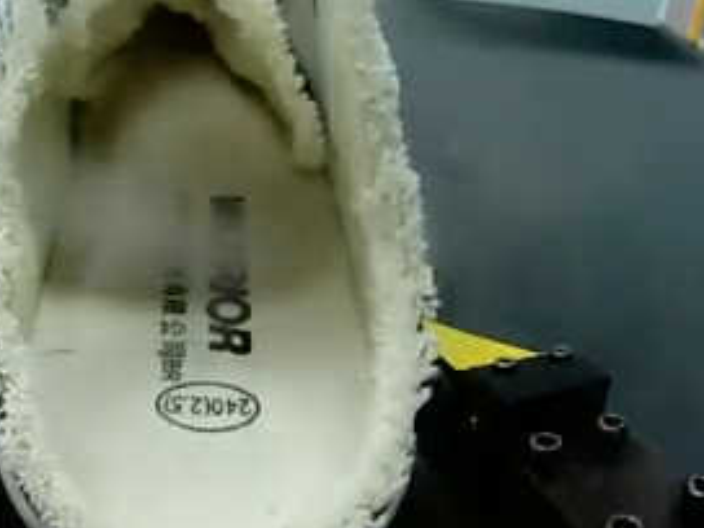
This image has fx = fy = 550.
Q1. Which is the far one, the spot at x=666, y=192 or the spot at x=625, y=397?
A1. the spot at x=666, y=192

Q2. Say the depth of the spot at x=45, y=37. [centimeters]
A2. approx. 7.7 cm

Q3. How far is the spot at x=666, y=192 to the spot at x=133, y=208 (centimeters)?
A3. approx. 21.9 cm

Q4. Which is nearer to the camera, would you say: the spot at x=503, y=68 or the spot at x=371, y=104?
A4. the spot at x=371, y=104

